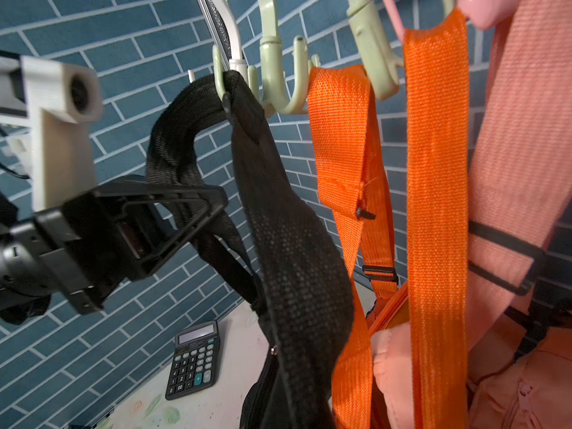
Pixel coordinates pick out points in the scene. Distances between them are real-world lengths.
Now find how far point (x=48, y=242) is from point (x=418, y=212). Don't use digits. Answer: two hundred seventeen millimetres
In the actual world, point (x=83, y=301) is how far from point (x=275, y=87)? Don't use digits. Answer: one hundred ninety-two millimetres
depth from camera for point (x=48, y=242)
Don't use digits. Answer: one hundred fifty-one millimetres
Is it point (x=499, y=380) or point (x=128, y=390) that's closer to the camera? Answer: point (x=499, y=380)
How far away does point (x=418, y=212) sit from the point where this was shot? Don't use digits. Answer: one hundred twenty-three millimetres
